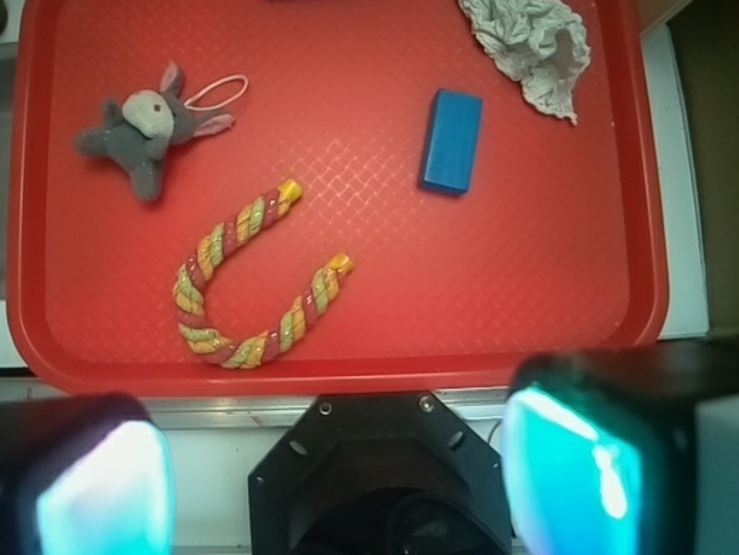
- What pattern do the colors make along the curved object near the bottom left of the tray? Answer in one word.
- Stripes
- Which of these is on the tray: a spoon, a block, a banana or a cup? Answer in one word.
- Block
- Where along the depth axis is the blue block at (453, 141), counting from the camera? (in cm)
- around 28.0 centimeters
- What's the z-distance of the red tray at (335, 54) from the camera? (in cm)
- around 29.0 centimeters
- Which of the grey plush toy at (143, 131) and the point at (718, 290) is at the greater distance from the camera?
- the point at (718, 290)
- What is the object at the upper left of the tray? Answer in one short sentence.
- It is a small gray plush animal with pink ears and a string loop.
